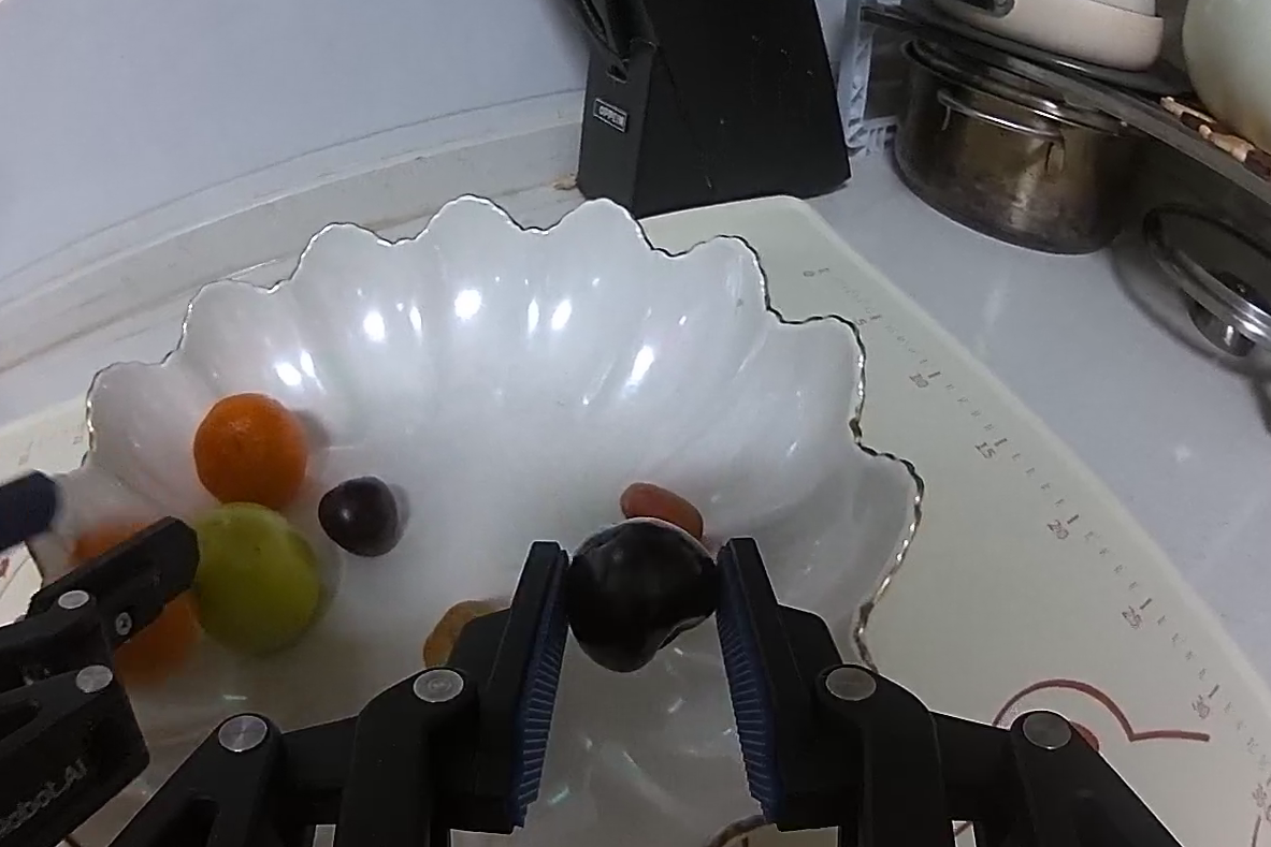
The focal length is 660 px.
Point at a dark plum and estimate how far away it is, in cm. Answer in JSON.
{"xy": [639, 595], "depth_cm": 11.0}
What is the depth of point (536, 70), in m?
0.419
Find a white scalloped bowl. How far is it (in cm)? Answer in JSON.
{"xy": [524, 335], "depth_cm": 27.9}
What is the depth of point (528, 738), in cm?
7.3
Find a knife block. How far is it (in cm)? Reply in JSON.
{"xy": [707, 34], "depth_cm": 32.4}
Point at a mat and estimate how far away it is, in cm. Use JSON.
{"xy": [1062, 507], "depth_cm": 23.4}
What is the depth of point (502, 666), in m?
0.083
